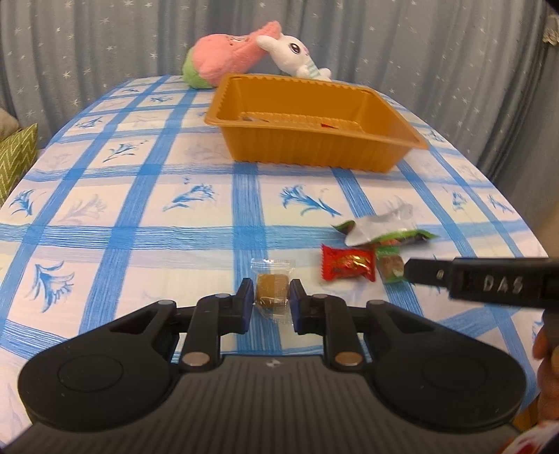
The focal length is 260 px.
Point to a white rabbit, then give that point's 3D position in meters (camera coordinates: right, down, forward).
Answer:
[295,54], at (0.048, -0.349, 0.467)

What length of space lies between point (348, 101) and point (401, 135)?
0.464 feet

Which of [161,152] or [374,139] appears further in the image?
[161,152]

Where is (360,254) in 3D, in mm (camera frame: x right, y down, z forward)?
(69, 26, 196)

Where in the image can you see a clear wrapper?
(273, 292)

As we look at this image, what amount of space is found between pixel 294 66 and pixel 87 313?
55.1cm

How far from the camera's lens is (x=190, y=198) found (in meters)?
0.251

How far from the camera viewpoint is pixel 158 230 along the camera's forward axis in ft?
0.711

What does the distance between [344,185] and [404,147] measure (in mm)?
93

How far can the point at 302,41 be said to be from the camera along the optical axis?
674 millimetres

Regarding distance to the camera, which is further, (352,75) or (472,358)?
(352,75)

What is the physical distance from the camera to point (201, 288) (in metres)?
0.180

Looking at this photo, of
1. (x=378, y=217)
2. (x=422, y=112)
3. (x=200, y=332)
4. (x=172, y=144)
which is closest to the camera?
(x=200, y=332)

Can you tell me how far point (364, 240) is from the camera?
0.204m

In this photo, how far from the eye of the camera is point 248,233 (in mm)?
225

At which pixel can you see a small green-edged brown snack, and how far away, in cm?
(390, 265), 19.5 cm

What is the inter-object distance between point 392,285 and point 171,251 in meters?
0.185

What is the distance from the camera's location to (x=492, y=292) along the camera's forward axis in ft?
0.318

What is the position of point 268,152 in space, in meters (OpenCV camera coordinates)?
(-0.006, -0.079, 0.296)

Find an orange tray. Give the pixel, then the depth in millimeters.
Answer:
(304,147), 289 millimeters

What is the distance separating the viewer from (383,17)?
0.619 meters

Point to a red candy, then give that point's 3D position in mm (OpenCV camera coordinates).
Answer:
(348, 267), at (57, 35, 189)
